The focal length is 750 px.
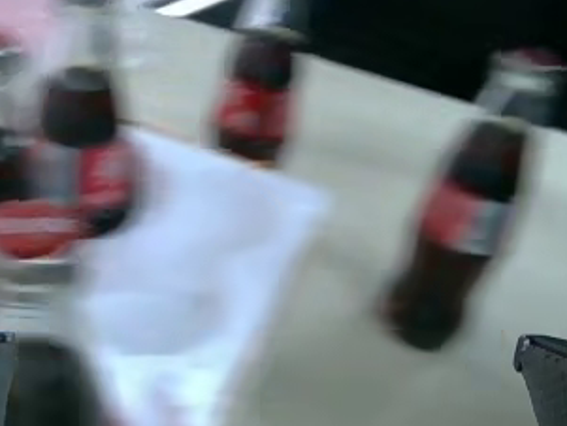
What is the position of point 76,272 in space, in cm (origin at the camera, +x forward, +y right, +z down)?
(17.9, -5.1, 1.5)

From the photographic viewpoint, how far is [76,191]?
0.346m

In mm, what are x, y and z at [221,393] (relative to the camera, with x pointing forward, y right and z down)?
(251, -22, 62)

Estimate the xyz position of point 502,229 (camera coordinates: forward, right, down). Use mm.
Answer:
(411, 114, 10)

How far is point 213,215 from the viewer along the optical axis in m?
0.367

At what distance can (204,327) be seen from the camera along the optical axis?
0.937ft

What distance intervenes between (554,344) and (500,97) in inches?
12.18

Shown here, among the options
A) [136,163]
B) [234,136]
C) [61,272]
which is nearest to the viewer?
[61,272]

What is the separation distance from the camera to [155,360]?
0.263 meters

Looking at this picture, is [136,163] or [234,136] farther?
[234,136]

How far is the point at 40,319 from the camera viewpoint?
17.9 cm

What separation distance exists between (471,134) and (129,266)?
188mm

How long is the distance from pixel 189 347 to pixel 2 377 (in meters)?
0.185

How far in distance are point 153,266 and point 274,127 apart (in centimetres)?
16.7

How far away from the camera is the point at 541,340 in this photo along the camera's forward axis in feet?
0.335

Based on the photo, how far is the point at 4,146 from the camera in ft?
0.910

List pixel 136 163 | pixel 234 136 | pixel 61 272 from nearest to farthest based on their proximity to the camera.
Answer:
pixel 61 272
pixel 136 163
pixel 234 136

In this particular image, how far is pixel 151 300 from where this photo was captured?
1.047 ft

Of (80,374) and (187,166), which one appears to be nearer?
(80,374)

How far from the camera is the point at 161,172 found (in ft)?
1.249

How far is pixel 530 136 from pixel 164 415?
0.249 metres

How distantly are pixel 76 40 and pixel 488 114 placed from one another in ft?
0.675
